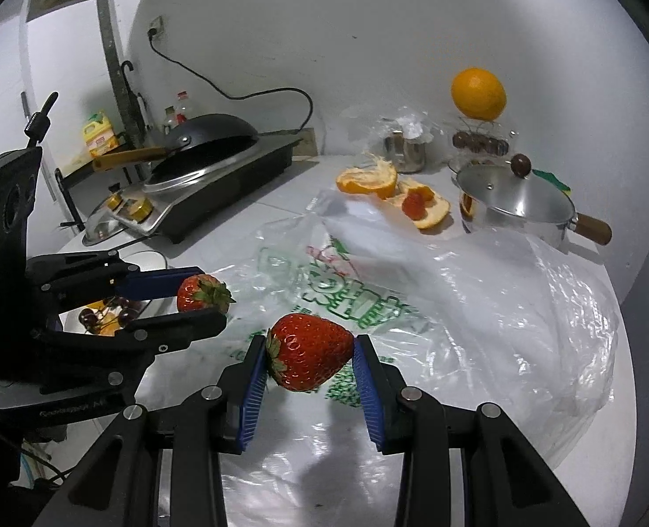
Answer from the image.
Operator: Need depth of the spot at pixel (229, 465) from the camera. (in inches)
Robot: 5.7
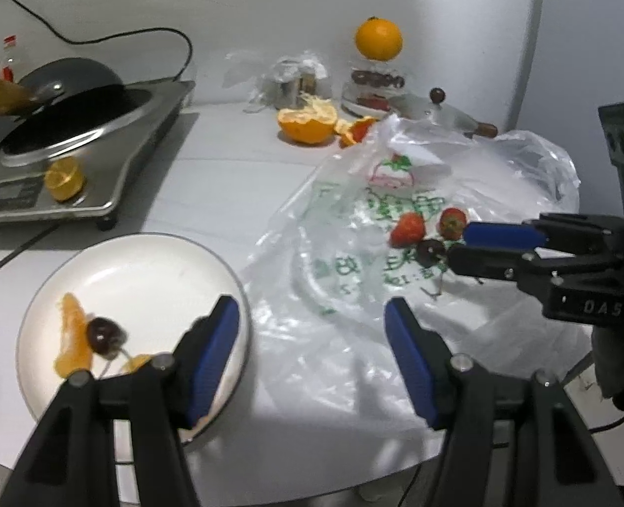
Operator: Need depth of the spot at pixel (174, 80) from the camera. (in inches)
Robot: 19.2
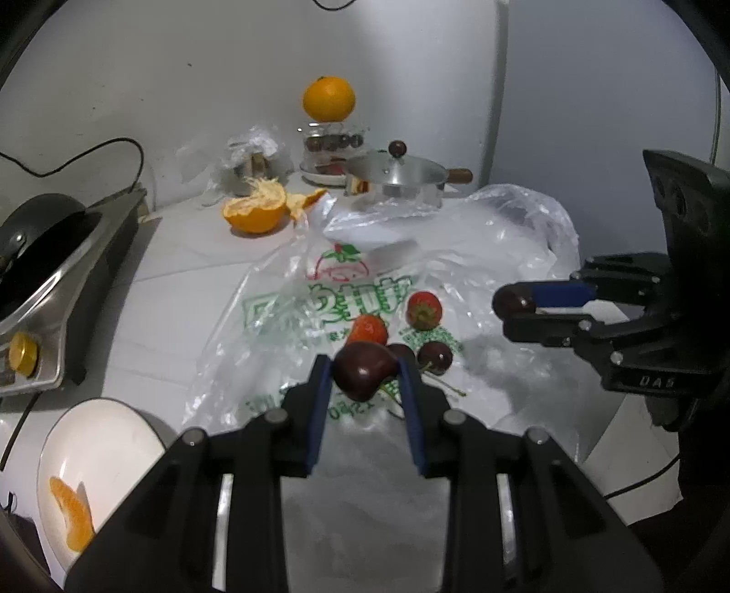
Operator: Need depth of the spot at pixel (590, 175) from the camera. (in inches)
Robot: 14.4
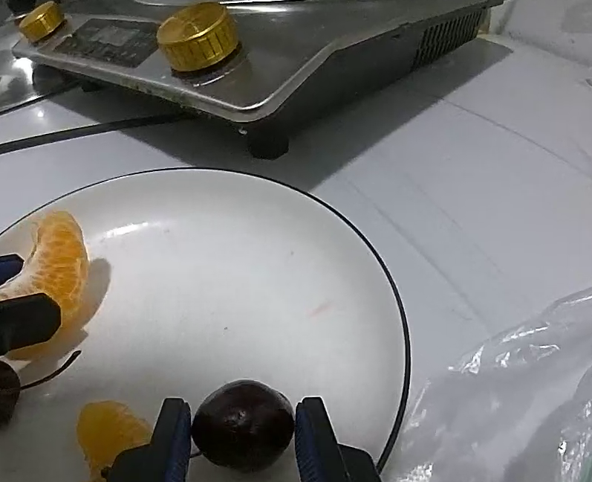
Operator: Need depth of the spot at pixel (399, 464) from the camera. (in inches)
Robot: 5.2
